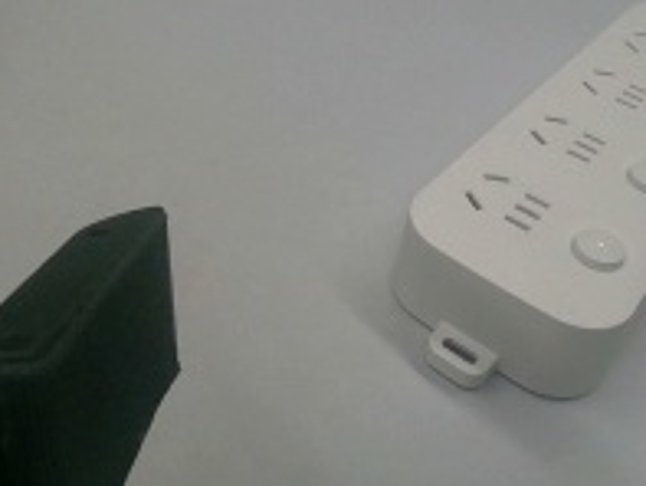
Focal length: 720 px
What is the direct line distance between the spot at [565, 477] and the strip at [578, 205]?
7.6 centimeters.

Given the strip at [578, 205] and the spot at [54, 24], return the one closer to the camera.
The strip at [578, 205].

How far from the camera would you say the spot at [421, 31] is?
33.2 centimeters.

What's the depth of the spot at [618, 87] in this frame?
25.3 centimeters.

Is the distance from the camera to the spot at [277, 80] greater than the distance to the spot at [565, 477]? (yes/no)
Yes.

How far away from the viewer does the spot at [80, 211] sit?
23.2 centimeters.

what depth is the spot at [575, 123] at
23.4 centimeters.

